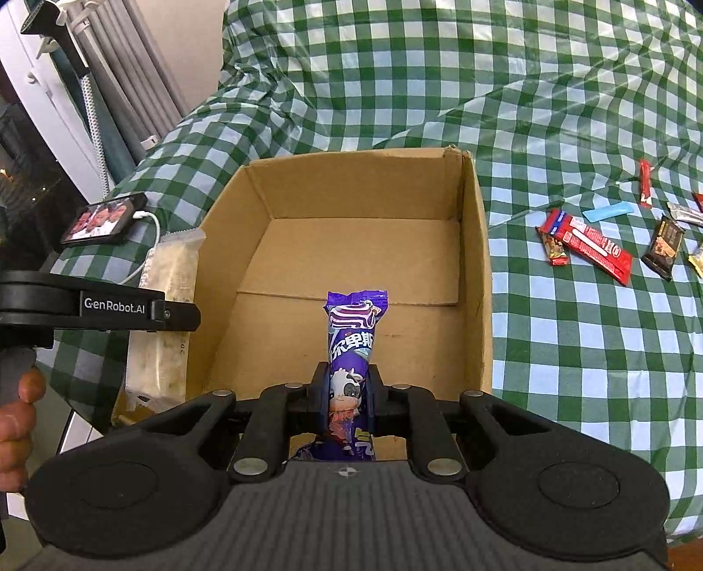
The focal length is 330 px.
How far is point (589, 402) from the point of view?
0.790ft

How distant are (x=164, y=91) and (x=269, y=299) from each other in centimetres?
85.3

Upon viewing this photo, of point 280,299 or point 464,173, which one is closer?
point 464,173

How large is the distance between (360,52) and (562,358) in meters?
0.56

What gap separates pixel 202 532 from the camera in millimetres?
37

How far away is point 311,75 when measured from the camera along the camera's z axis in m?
0.51

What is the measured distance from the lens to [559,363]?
276 millimetres

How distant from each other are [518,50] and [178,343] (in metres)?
0.61

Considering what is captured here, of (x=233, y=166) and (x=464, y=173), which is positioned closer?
(x=464, y=173)

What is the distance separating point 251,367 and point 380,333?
137 millimetres

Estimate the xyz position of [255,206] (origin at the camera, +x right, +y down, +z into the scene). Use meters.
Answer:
(-0.122, -0.115, 0.409)

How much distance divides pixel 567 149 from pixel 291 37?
526mm

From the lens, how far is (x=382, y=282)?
35.3 cm

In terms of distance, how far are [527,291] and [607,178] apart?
0.28 metres

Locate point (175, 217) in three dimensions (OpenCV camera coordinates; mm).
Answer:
(-217, -96, 366)

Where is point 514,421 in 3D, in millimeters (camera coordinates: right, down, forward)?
(43, 33, 73)

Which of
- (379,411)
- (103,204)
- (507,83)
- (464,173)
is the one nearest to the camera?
(379,411)

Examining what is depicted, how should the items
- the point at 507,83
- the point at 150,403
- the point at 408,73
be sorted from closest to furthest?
the point at 150,403 < the point at 507,83 < the point at 408,73

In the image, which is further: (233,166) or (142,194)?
(233,166)

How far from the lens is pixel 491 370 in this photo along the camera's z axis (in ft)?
0.58

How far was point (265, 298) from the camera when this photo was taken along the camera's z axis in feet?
1.22

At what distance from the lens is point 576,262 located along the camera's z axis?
0.34m

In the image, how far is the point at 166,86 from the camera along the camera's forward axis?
738mm
